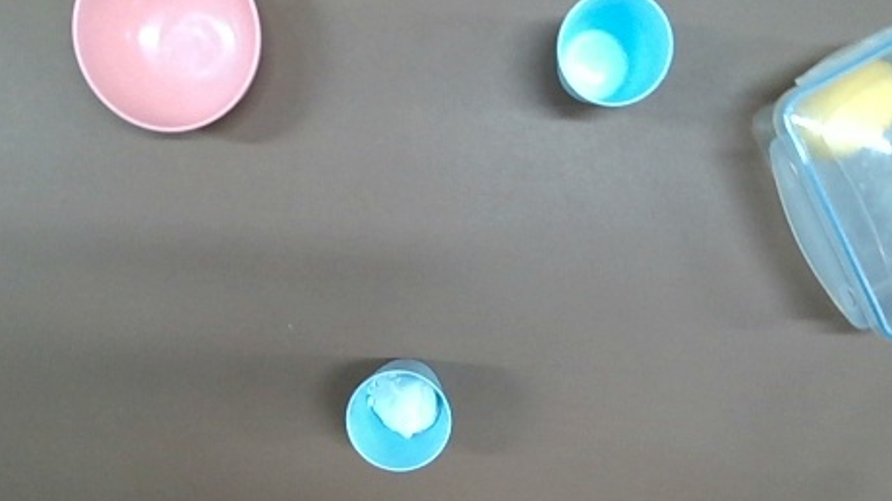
In this image, the depth of the brighter blue cup near <386, 447> is roughly 24 inches.
The real width of the brighter blue cup near <386, 447> is roughly 3 inches.
The estimated distance from the pink bowl near <165, 12> to the brighter blue cup near <386, 447> is 15 inches.
The camera sees the pink bowl near <165, 12> at a depth of 22 inches.
